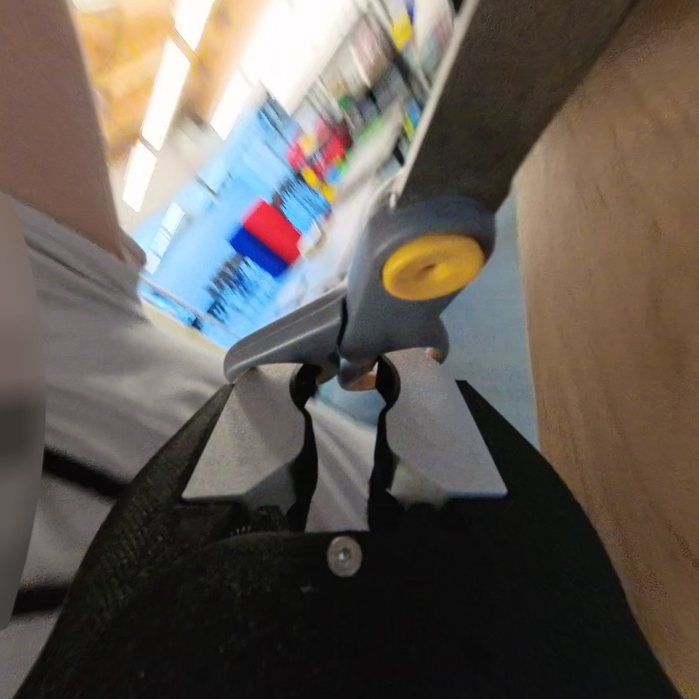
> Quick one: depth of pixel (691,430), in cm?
Approximately 10.4 centimetres
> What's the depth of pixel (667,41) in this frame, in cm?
Approximately 21.6 centimetres
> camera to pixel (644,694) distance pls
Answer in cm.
Approximately 4.0 centimetres
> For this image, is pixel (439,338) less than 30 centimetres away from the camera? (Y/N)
Y
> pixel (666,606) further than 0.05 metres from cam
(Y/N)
Y
